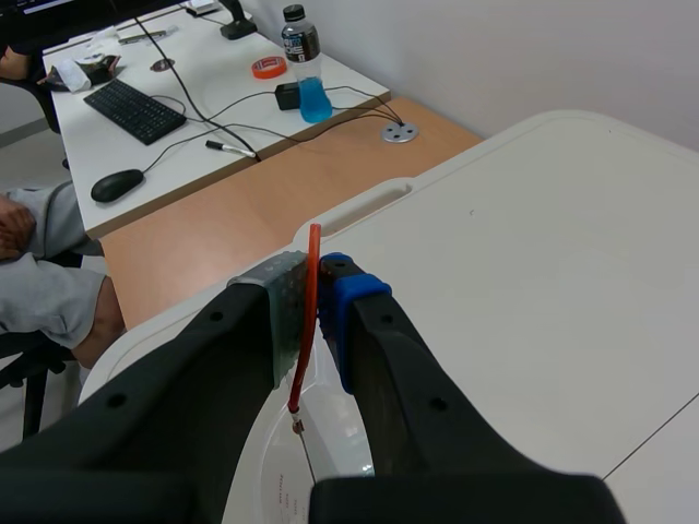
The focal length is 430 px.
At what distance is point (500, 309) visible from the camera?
0.31 meters

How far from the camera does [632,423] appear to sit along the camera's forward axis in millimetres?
246

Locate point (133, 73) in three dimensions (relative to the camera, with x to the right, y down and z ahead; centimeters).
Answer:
(-66.4, -55.7, 126.5)

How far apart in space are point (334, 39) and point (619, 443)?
1108 millimetres

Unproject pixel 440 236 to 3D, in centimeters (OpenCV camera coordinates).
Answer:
(7.2, -2.0, 36.5)

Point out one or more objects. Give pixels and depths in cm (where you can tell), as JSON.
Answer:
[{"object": "orange handle", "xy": [310, 328]}, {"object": "keyboard", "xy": [129, 109], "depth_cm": 106.7}, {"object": "clear beaker", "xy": [338, 436]}]

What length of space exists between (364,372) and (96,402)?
0.05 metres

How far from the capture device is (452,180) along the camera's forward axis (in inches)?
16.09

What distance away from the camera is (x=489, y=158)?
42.2 cm

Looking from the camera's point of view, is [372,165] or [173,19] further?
[173,19]

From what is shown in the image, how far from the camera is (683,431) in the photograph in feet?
0.78

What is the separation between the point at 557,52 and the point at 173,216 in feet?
2.27

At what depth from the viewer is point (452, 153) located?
0.81m

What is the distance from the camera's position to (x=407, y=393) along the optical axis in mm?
67

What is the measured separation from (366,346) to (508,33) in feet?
2.34

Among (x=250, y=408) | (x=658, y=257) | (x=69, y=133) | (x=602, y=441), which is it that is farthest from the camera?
(x=69, y=133)

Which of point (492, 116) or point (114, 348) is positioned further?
point (492, 116)

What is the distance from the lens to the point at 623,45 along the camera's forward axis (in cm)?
52.2
